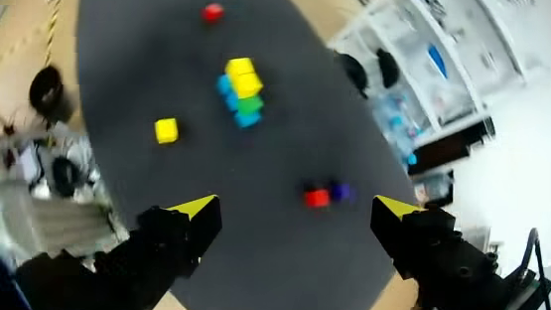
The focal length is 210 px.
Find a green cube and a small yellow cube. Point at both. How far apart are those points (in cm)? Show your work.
Green cube: pixel (250, 104), depth ≈ 35.4 cm
Small yellow cube: pixel (239, 67), depth ≈ 33.4 cm
Offset in the image plane ≈ 6.5 cm
Depth offset = 35.4 − 33.4 = 2.0 cm
Straight-line distance = √(offset in the image plane² + depth offset²) = √(6.5² + 2.0²) = 6.8 cm
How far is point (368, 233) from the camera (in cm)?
46.8
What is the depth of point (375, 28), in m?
1.47
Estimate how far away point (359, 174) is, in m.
0.52
